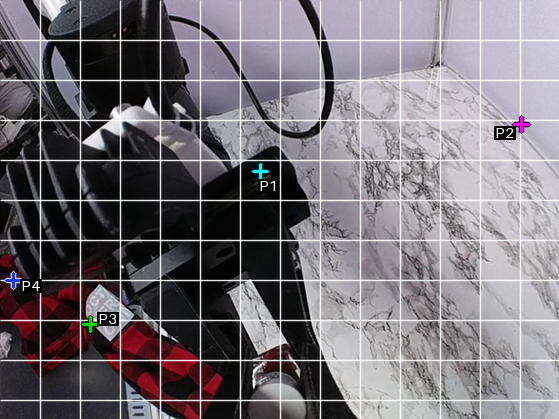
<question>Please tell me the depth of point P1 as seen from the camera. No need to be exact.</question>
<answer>13 centimetres</answer>
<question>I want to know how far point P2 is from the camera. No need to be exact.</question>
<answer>50 centimetres</answer>
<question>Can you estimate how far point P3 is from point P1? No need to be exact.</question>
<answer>36 centimetres</answer>
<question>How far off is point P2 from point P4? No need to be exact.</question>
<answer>105 centimetres</answer>
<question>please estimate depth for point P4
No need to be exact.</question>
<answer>36 centimetres</answer>
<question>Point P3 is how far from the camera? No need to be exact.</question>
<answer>34 centimetres</answer>
